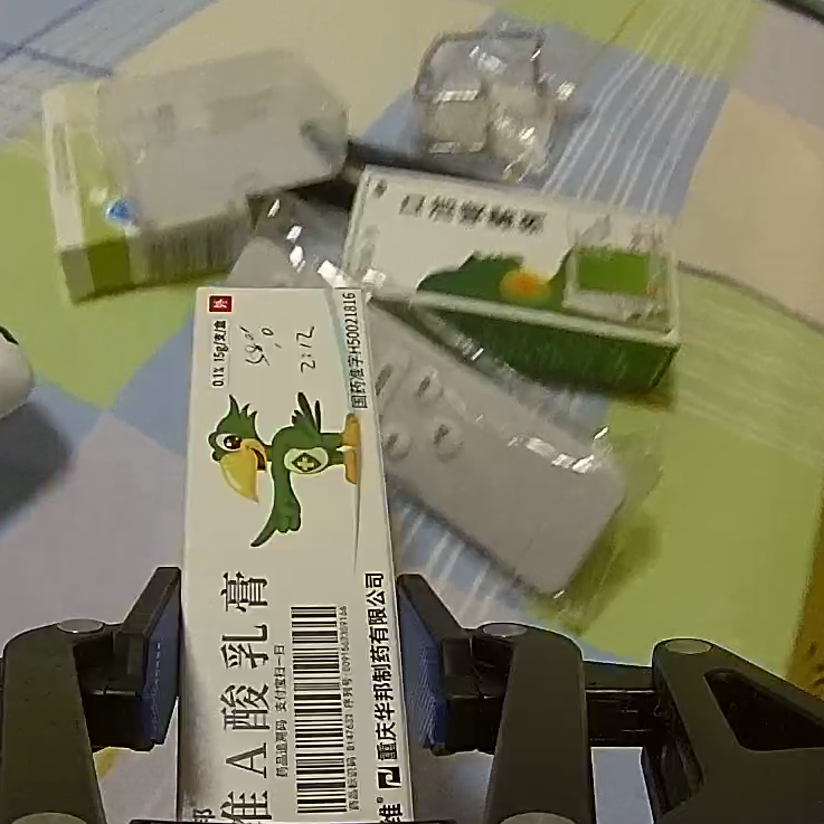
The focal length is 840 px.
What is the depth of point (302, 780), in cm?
11.6
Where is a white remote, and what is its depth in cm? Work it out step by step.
Position in the image: (502, 474)
Endpoints: (429, 509), (504, 393)
Apparent span = sqrt((504 - 429)^2 + (509 - 393)^2) = 138 px
Real span ≈ 3.9 cm
Distance from the camera = focal length * real span / apparent span = 840 * 3.9 / 138 = 23.7 cm
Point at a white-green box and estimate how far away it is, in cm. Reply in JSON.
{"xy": [570, 292], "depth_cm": 25.8}
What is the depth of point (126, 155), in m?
0.32
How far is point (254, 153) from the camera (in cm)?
31.6
